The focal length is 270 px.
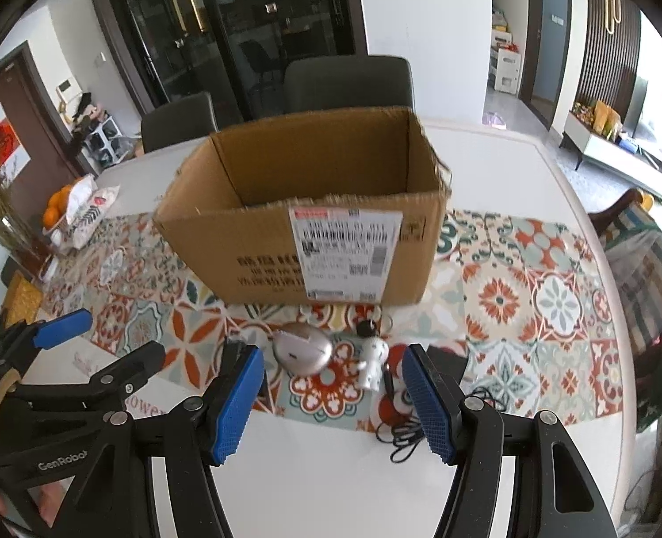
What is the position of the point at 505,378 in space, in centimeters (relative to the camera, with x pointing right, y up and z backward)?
(18.0, -11.1, -22.1)

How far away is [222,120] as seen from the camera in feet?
5.330

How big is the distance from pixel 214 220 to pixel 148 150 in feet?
2.911

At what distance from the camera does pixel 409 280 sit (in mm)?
239

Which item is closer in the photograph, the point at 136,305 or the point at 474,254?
the point at 474,254

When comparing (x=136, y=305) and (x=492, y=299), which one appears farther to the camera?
(x=136, y=305)

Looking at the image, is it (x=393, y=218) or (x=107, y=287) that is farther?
(x=107, y=287)

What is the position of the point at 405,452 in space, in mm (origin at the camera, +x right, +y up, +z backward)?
(69, -167, -202)

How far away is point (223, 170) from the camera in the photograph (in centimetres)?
31.5

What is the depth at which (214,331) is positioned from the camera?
303 mm

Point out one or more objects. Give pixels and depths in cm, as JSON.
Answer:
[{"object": "black adapter", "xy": [449, 360], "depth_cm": 21.9}, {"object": "small white figurine keychain", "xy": [373, 360], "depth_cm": 23.7}]

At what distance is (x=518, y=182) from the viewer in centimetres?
37.5

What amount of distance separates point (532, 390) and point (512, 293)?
116mm

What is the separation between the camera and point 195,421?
6.6cm

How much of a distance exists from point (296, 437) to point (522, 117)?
10.503 feet

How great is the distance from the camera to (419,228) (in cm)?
18.1

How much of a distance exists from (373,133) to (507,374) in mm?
292

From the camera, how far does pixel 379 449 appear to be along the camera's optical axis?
0.683 ft
